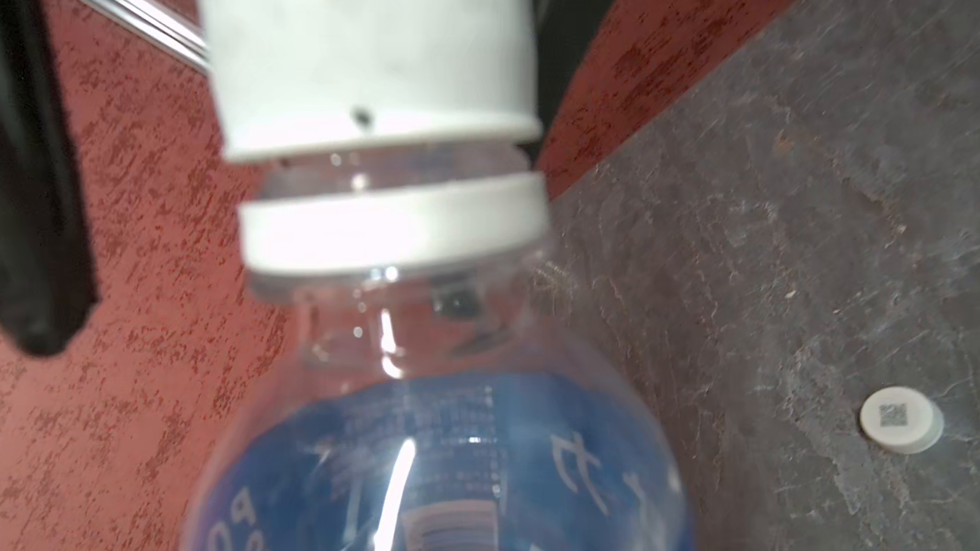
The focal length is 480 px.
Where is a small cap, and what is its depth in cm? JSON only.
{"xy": [901, 418], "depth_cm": 23.8}
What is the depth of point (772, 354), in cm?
31.8
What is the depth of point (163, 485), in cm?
48.7
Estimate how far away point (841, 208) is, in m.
0.32
